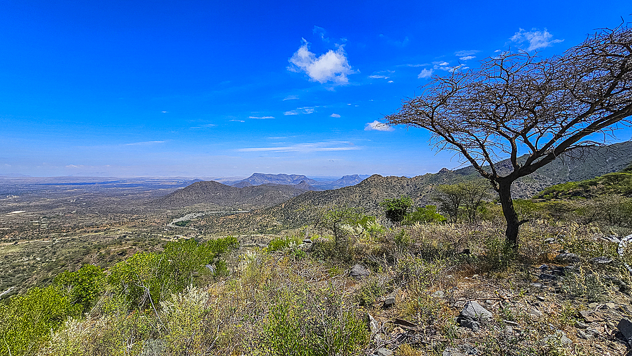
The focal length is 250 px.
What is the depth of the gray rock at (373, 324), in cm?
342.5
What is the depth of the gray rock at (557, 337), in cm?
256.4
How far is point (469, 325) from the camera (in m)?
3.158
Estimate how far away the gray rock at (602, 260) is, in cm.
412.5
